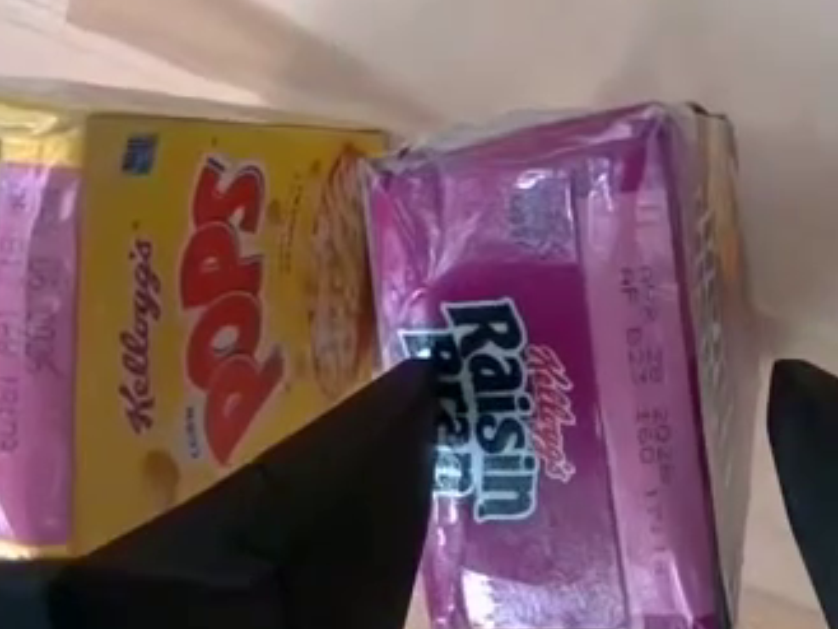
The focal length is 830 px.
The yellow box at <108, 283> - right of the hand or not? (Y/N)
N
How far away is the pink Raisin Bran box at <553, 225> from the hand's fingertips (cm)?
Roughly 2.5cm
How far is the yellow box at <108, 283> beyond where the jaws currently end, along the gripper axis (cm)?
Roughly 1.9cm
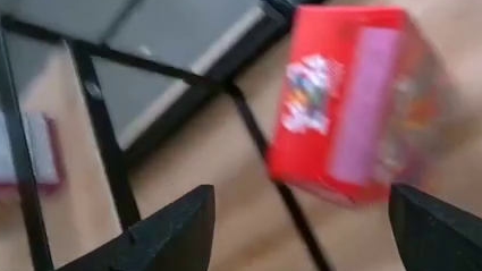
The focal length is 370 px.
The red box at <361, 112> - right of the hand or not? (Y/N)
Y
How far is the red box at <361, 112> beyond where the jaws currently end, along the gripper axis (cm)?
Roughly 3.3cm
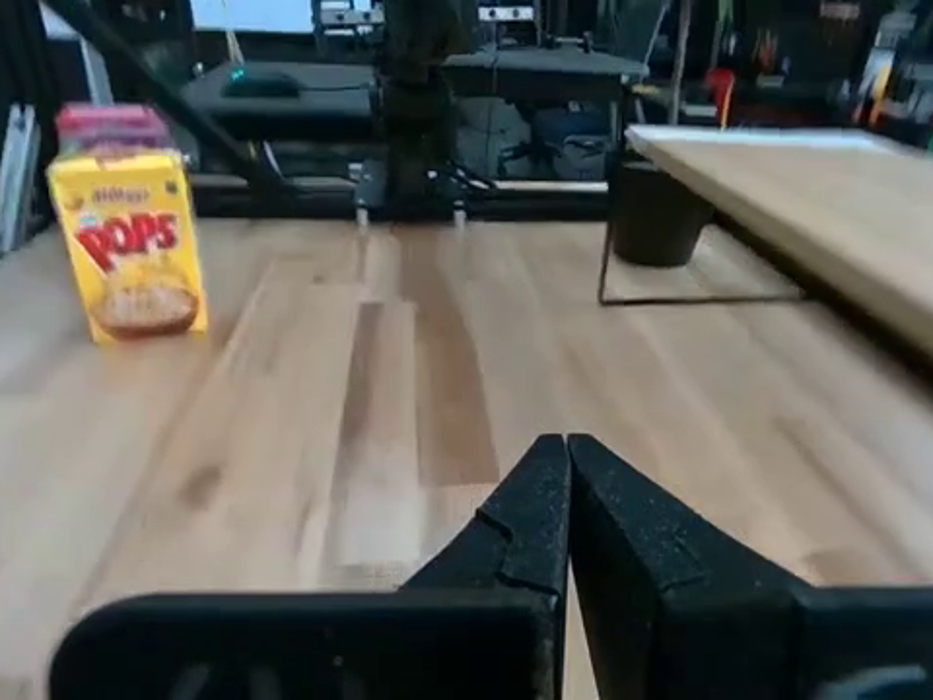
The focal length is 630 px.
The yellow box at <121, 193> - right of the hand or not? (Y/N)
N
How far is the yellow box at <121, 193> beyond where the jaws currently end, along the gripper axis (cm)?
Roughly 31.0cm
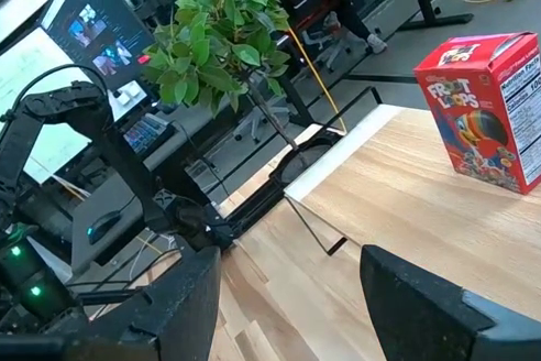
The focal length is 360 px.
The red box at <479, 75> - right of the hand or not? (Y/N)
Y
How far is the red box at <479, 75> beyond where the jaws currently end, along the gripper axis (cm)?
Roughly 16.5cm
